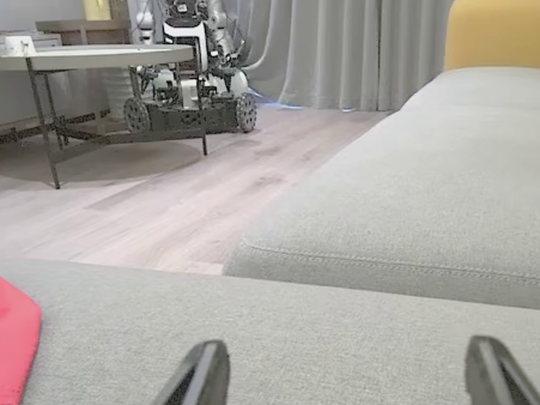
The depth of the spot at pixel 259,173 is 232cm.
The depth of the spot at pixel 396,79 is 352cm.
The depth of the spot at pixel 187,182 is 224cm.
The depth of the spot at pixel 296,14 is 367cm.
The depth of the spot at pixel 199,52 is 286cm.
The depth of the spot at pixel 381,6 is 346cm.
